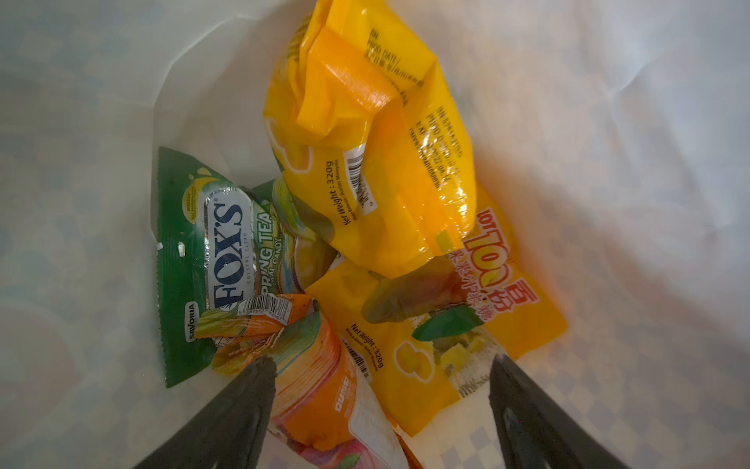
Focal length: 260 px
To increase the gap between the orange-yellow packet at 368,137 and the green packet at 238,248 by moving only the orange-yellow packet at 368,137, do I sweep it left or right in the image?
Right
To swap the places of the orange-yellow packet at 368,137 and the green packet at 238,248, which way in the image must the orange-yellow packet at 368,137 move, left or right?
Left
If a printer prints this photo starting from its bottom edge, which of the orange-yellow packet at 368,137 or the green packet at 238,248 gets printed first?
The green packet
